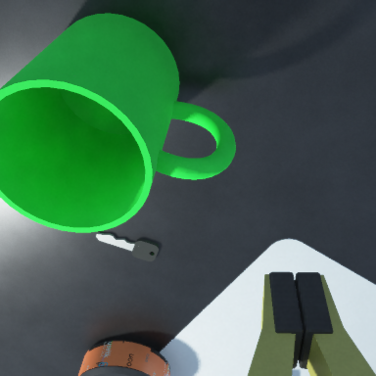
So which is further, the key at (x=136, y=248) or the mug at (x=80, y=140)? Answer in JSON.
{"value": "key"}

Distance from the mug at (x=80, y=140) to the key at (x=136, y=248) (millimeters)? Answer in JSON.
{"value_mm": 110}

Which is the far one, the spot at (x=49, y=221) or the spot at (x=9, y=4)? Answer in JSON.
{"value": "spot at (x=9, y=4)"}

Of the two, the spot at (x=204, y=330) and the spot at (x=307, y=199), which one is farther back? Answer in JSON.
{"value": "spot at (x=204, y=330)"}

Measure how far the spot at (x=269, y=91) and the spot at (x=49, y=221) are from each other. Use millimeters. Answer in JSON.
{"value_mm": 145}

